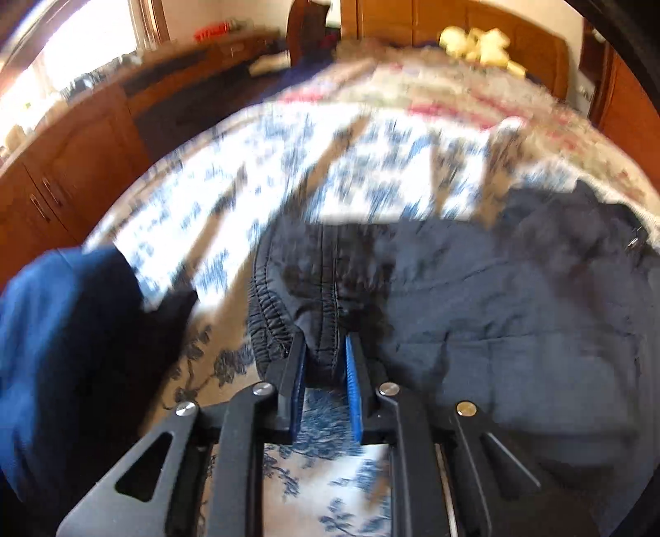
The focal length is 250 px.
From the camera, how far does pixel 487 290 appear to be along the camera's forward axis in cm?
13.0

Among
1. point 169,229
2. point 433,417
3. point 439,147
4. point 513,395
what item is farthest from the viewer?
point 439,147

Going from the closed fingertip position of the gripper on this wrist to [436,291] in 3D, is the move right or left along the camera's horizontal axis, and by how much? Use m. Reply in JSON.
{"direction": "right", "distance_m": 0.063}

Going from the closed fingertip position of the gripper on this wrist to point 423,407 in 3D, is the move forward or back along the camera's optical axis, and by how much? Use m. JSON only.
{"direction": "back", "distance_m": 0.066}

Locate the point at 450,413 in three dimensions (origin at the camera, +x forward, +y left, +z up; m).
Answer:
(0.061, -0.037, -0.042)

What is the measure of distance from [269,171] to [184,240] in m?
0.11

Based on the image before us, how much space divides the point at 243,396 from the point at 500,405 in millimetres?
122

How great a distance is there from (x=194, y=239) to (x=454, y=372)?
20.6cm

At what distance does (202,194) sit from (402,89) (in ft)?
1.72

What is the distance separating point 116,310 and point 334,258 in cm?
14.6

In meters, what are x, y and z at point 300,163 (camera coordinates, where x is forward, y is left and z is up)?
(0.237, 0.028, 0.112)

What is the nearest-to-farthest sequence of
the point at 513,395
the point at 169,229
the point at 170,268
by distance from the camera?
the point at 513,395 → the point at 170,268 → the point at 169,229

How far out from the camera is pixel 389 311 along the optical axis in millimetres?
139

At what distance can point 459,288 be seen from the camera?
5.32 inches

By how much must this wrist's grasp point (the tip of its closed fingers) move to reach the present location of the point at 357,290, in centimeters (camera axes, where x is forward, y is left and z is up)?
(0.9, -1.6, 2.6)

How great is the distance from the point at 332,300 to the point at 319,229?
0.05 metres

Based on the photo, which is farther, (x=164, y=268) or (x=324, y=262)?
(x=164, y=268)

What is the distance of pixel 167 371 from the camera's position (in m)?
0.13

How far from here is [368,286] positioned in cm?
14.3

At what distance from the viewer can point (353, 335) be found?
112mm

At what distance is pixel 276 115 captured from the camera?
353 millimetres

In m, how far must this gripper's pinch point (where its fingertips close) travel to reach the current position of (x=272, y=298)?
0.04

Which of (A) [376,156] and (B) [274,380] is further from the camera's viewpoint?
(A) [376,156]

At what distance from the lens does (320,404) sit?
119mm

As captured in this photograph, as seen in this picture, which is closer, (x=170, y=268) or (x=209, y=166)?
(x=170, y=268)

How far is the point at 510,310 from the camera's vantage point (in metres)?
0.12

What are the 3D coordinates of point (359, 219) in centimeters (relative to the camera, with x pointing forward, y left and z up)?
(18.5, -2.3, 4.1)
